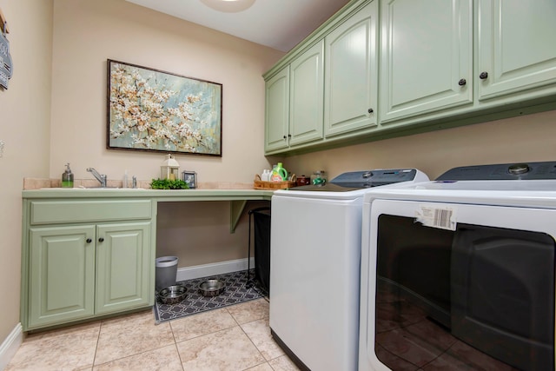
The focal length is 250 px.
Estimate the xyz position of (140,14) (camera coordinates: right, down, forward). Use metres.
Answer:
(-1.25, -1.55, 2.29)

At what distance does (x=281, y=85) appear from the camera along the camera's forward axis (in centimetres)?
262

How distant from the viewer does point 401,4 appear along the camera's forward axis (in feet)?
4.81

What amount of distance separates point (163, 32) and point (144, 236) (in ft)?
6.25

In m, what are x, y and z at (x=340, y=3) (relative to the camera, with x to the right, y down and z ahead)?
(0.53, -1.57, 2.17)

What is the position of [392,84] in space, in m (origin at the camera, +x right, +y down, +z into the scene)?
(0.69, -0.61, 1.53)

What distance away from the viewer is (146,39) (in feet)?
7.59

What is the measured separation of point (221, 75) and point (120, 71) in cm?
93

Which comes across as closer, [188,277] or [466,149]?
[466,149]

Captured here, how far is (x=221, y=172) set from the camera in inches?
106

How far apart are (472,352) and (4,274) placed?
2.02 m

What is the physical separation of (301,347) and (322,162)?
1.66 meters

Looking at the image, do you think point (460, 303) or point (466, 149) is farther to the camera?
point (466, 149)

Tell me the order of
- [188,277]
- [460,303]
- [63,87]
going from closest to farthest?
[460,303] < [63,87] < [188,277]

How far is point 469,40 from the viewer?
1187 mm

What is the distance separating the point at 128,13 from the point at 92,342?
258 cm

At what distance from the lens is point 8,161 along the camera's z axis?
1.32 metres

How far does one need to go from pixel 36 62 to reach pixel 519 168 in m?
2.82

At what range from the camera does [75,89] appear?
6.71ft

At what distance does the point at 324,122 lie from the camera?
6.72 feet

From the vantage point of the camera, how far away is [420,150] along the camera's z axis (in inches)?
67.1

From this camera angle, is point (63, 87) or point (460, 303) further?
point (63, 87)

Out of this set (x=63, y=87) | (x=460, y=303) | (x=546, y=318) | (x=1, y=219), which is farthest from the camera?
(x=63, y=87)
